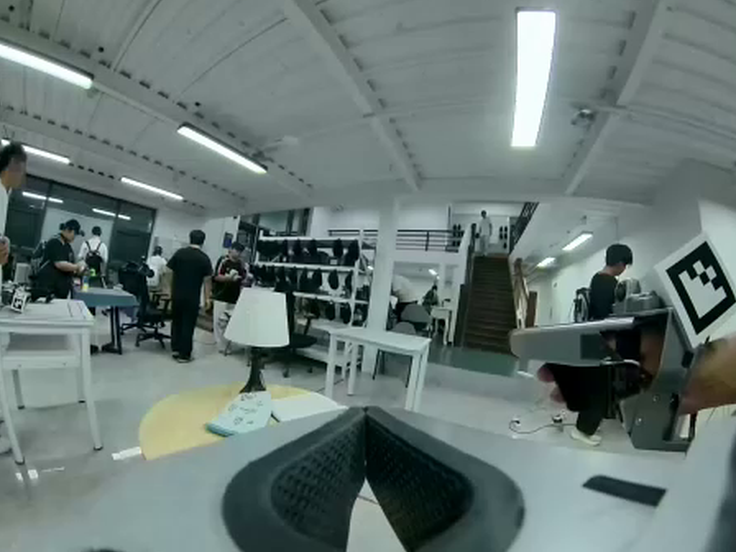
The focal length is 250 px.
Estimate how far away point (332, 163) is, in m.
3.415
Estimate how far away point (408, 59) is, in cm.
152.7
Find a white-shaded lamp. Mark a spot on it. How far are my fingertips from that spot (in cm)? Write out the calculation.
Where the fingertips would meet: at (379, 401), depth: about 11.0 cm
White-shaded lamp: at (258, 319), depth: about 73.0 cm
Forward = object depth - fingertip depth = 73.0 - 11.0 = 62.0 cm
Right of the fingertips: about -32.9 cm
Down from the fingertips: about 4.6 cm
Straight-line distance = sqrt(forward^2 + right^2 + down^2) = sqrt(62.0^2 + (-32.9)^2 + 4.6^2) = 70.3 cm
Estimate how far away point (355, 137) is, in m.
2.707
